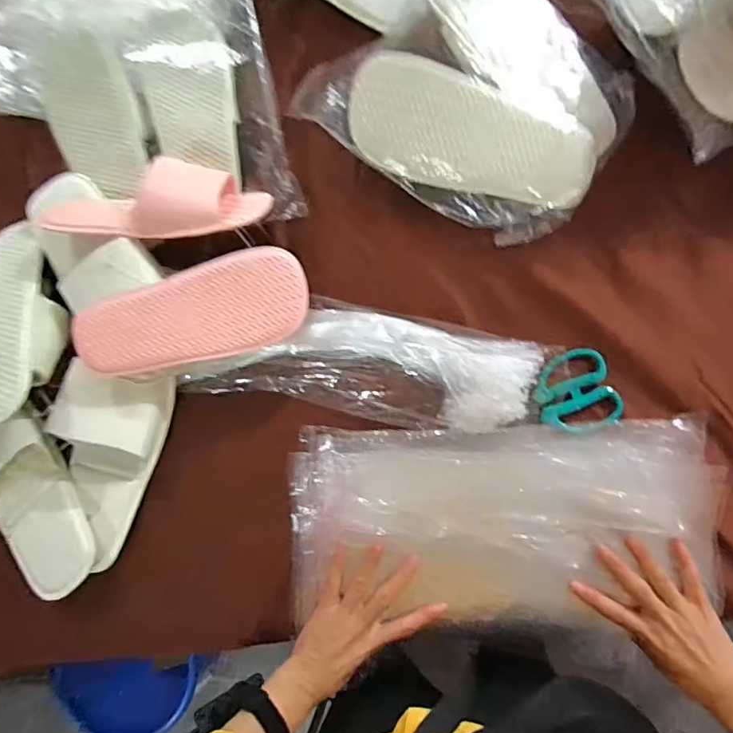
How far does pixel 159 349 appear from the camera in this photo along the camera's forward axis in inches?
20.74

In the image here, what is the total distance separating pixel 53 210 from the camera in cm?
59.2

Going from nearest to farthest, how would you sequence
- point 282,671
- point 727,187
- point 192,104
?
point 282,671, point 727,187, point 192,104

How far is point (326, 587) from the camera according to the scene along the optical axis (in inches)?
20.15

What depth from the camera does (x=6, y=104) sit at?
2.163 feet

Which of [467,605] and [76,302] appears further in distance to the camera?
[76,302]

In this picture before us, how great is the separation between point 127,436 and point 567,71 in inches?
24.12

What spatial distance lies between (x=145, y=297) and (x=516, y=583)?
0.474 m

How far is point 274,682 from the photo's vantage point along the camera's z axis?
461 millimetres

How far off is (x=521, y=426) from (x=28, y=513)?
0.529 metres

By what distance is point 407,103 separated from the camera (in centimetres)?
54.6

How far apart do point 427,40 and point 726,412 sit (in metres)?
0.515

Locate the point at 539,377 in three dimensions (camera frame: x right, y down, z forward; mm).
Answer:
(183, 13, 529)

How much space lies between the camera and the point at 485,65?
539 mm

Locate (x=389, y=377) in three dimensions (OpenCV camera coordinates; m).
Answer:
(0.026, 0.014, 0.551)

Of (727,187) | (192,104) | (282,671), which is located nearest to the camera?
(282,671)

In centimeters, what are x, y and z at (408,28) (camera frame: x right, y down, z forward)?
(4.8, -37.6, 58.9)

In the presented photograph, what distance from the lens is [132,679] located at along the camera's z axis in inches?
35.21

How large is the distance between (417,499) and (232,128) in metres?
0.471

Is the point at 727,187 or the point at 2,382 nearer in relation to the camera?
the point at 2,382

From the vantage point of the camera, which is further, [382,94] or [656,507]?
[382,94]

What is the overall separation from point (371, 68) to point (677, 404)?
47.2 cm

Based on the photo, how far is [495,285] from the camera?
575 millimetres
